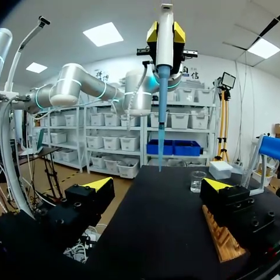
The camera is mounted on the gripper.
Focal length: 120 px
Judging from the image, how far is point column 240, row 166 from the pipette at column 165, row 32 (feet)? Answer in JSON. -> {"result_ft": 2.7}
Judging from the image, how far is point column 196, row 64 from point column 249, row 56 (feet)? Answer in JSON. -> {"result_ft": 4.4}
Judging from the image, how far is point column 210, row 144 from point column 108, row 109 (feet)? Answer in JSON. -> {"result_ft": 7.3}
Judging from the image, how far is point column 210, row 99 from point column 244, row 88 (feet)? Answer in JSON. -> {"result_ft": 4.4}
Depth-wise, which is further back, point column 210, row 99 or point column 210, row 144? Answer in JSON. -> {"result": "point column 210, row 144"}
